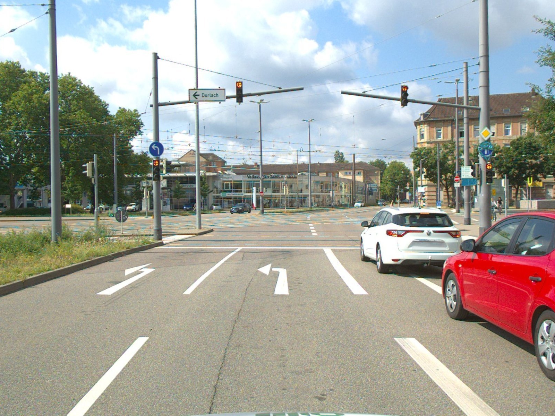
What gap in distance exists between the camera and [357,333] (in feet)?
21.9

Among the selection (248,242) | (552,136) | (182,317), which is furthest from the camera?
(248,242)

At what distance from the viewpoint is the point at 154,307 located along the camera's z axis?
822 cm

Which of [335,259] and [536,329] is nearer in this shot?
[536,329]

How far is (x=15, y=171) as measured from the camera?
7383 centimetres

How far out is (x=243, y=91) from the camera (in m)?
22.7

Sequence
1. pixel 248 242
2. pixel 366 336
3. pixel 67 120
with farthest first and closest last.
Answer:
pixel 67 120 > pixel 248 242 > pixel 366 336

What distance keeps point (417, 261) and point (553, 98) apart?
26.0 feet

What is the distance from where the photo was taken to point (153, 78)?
74.1 ft

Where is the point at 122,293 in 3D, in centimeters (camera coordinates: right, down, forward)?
(-258, 136, 931)

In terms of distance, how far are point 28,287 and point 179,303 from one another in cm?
325

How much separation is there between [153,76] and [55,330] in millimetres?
17393

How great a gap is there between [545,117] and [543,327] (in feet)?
41.1

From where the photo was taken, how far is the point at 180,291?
31.5 ft

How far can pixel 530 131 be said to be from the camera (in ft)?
56.5

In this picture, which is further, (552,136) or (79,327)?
(552,136)

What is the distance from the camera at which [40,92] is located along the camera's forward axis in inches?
2813

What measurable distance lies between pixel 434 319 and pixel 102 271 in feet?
25.1

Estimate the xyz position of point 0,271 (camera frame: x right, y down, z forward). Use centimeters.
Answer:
(-569, 125, 1143)

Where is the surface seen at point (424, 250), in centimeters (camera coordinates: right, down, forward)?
(307, 84, 1178)

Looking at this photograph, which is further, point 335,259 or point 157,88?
point 157,88

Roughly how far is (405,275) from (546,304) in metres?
7.00

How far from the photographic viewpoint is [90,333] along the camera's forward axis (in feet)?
21.3
